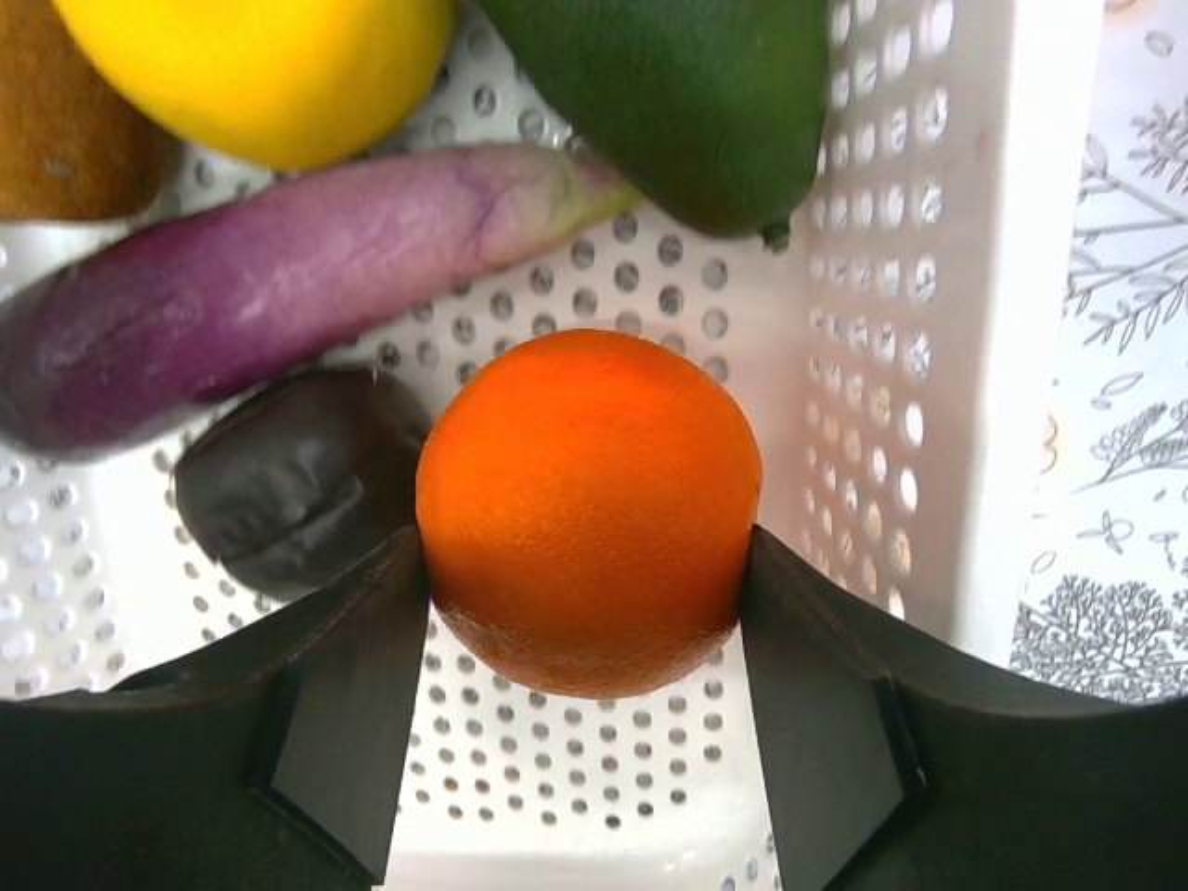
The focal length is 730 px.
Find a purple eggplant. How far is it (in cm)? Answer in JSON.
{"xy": [279, 288], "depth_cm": 14.9}
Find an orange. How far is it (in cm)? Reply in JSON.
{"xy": [587, 505], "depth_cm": 12.2}
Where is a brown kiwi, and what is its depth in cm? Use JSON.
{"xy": [65, 130], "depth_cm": 14.5}
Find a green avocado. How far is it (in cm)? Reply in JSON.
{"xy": [669, 93], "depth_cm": 12.1}
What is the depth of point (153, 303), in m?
0.151
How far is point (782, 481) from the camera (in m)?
0.187
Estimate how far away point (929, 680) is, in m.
0.075
